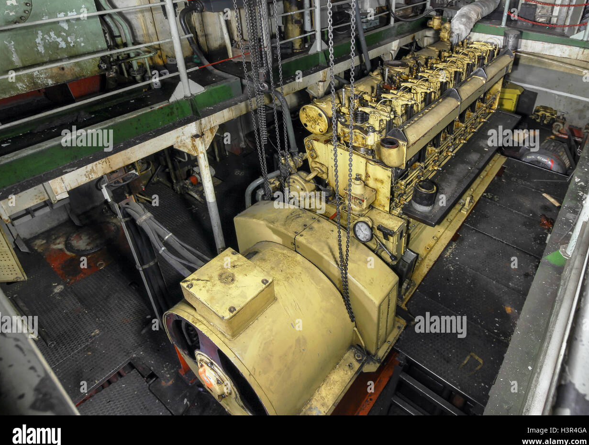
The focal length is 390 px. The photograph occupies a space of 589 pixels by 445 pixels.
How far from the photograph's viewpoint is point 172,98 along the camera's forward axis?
3.75 meters

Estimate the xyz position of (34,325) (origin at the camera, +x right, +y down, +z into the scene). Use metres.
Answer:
(-2.88, 1.15, 4.38)

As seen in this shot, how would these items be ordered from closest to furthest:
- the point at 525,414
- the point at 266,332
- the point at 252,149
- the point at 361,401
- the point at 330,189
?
the point at 525,414
the point at 266,332
the point at 361,401
the point at 330,189
the point at 252,149

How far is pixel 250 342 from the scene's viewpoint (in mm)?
2382

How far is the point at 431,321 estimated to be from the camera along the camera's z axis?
3.83 meters

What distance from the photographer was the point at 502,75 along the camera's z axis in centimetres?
527

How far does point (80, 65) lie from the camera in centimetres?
372

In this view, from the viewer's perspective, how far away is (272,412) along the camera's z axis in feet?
8.03

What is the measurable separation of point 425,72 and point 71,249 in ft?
16.7

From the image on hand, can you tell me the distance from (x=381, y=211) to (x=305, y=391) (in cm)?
178

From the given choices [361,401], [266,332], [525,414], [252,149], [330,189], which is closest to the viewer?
[525,414]

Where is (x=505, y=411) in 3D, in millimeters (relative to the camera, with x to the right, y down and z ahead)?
(882, 792, 1625)

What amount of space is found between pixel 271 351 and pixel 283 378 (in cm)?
21

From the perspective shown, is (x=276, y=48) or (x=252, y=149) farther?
(x=252, y=149)

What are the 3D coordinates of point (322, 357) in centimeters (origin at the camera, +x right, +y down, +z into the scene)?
(20, 97, 282)

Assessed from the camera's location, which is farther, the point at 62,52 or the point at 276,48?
the point at 276,48

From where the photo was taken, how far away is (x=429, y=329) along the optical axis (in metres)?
3.78

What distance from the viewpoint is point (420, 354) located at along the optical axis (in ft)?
11.7

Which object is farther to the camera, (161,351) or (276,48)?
(276,48)

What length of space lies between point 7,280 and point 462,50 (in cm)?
643

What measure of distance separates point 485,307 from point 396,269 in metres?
1.00

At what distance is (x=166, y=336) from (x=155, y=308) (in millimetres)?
548

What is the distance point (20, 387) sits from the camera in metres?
0.69
